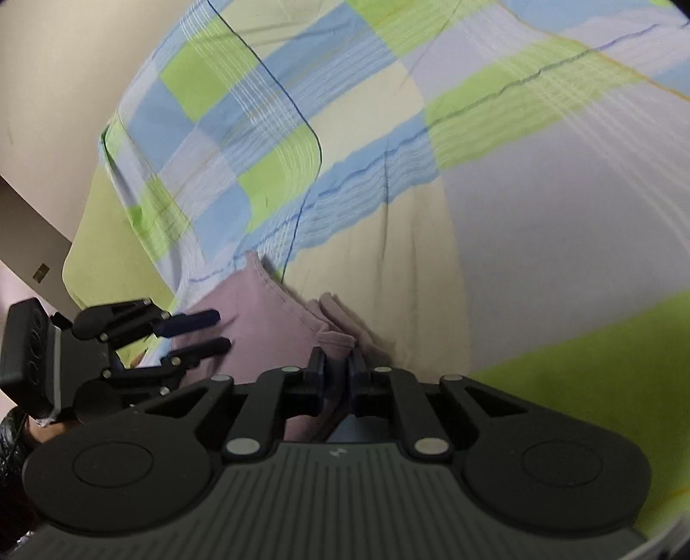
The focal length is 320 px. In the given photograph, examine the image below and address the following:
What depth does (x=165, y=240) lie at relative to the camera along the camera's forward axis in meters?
0.635

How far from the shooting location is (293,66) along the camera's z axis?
16.48 inches

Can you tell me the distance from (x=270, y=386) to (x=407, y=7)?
0.478 metres

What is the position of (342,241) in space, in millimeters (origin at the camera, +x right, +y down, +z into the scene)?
(0, -32, 241)

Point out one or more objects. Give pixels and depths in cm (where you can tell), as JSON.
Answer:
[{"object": "pink garment", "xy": [268, 318], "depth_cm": 23.3}, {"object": "checked bedsheet", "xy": [517, 215], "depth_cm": 13.4}, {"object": "beige wall", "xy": [43, 86]}]

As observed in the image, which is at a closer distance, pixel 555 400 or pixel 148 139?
pixel 555 400

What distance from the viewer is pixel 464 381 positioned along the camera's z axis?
9.1cm

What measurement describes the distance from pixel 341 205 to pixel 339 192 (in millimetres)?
27

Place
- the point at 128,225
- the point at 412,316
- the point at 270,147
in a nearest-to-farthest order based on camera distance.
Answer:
the point at 412,316
the point at 270,147
the point at 128,225

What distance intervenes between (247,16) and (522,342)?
0.581m

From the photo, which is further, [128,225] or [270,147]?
[128,225]

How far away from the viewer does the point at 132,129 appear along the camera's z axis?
0.544m

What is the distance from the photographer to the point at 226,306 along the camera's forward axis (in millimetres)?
291

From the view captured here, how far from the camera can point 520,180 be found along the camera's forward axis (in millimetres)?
144

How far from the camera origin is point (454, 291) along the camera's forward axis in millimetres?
138

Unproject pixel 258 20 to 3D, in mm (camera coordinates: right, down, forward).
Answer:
(-137, -426, 385)

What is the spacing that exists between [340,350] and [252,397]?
0.061 metres

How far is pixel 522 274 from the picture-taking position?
11.5cm
